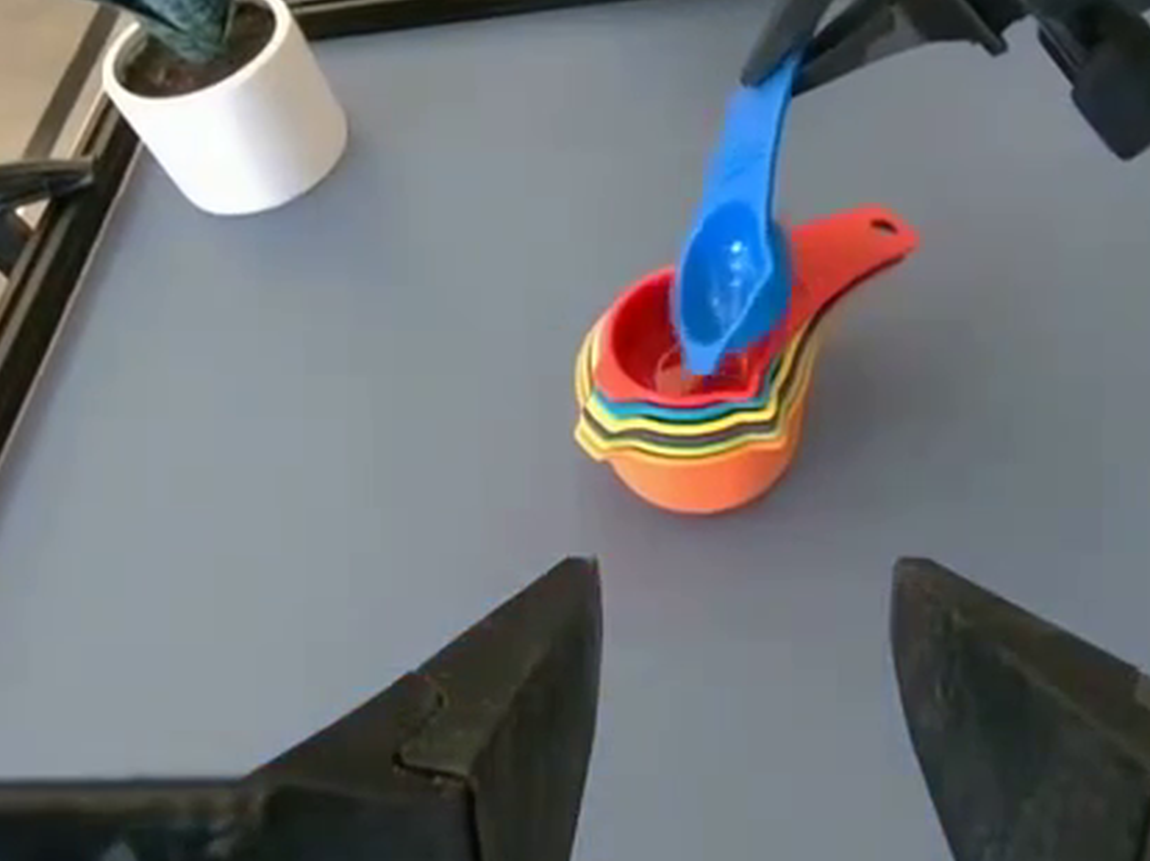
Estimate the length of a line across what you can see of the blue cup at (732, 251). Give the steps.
Physical size ≈ 9.3 cm
Edges: (728, 366), (738, 91)
Size in the image = sqrt((738 - 728)^2 + (366 - 91)^2) = 275 px
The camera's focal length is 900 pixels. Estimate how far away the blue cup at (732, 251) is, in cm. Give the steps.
Depth = focal length * physical size / size in the image = 900 * 9.3 / 275 = 30.4 cm
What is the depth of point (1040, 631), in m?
0.084
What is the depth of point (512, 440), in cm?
38.3
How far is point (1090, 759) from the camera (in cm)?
6.5
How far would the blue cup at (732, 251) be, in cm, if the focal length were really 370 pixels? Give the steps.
Depth = focal length * physical size / size in the image = 370 * 9.3 / 275 = 12.5 cm
